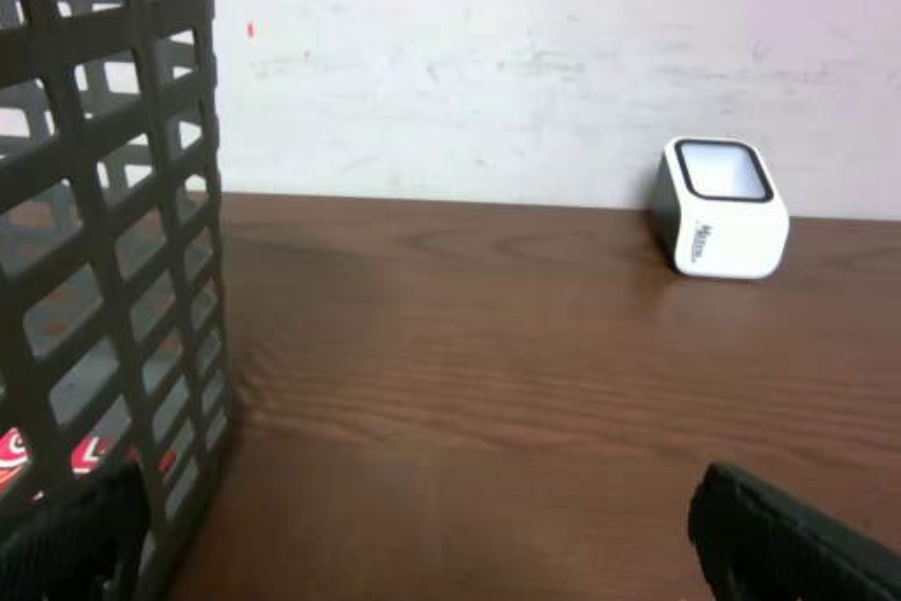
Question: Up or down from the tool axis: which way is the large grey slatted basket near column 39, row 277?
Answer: You'd move up.

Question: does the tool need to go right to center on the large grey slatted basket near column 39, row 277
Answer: No

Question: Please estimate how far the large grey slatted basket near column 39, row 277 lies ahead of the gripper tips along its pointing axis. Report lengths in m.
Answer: The large grey slatted basket near column 39, row 277: 0.04 m.

